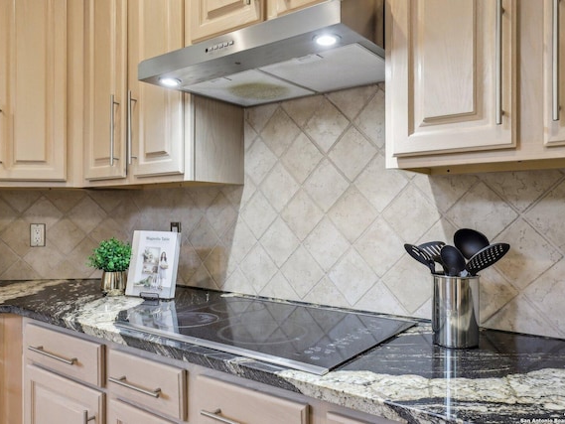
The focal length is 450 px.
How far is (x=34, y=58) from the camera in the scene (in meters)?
2.04

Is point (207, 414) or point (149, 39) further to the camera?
point (149, 39)

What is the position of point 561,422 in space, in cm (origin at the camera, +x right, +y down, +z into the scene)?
(49, 37, 77)

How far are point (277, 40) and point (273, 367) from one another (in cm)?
85

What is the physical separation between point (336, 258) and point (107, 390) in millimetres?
893

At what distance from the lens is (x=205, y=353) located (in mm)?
1157

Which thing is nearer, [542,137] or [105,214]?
[542,137]

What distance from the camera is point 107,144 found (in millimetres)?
1936

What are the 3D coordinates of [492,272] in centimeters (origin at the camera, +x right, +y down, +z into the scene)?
(64, 18, 136)

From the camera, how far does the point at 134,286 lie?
190 cm

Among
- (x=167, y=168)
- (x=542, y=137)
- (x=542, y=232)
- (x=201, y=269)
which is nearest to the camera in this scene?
(x=542, y=137)

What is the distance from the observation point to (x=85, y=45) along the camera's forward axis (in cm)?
204

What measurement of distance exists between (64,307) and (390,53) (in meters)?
1.45

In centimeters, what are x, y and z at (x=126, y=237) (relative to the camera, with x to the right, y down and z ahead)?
(-84, 14, 241)

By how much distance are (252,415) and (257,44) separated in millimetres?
977

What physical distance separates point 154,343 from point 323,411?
53cm

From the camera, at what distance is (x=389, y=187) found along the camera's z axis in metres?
1.55

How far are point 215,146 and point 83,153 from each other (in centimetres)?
68

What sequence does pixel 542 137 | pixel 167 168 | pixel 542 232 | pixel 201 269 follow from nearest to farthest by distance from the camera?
pixel 542 137 → pixel 542 232 → pixel 167 168 → pixel 201 269

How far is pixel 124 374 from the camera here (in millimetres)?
1390

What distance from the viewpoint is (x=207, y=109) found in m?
1.78

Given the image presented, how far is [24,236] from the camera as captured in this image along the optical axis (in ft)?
7.78

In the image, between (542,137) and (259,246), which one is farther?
(259,246)
